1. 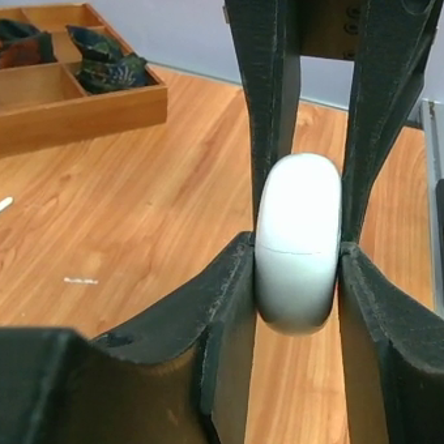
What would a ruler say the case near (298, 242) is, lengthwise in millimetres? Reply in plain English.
About 45 millimeters.
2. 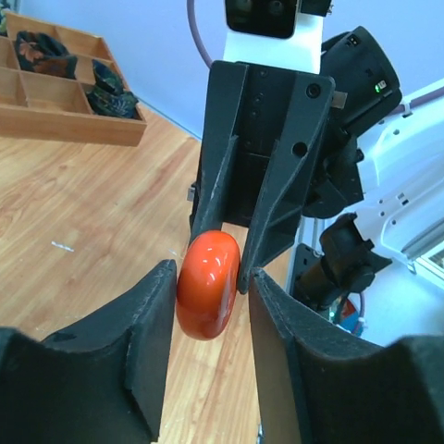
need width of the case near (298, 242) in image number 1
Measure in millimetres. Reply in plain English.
Approximately 20 millimeters.
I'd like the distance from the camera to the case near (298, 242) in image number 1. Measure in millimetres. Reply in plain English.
About 118 millimeters from the camera.
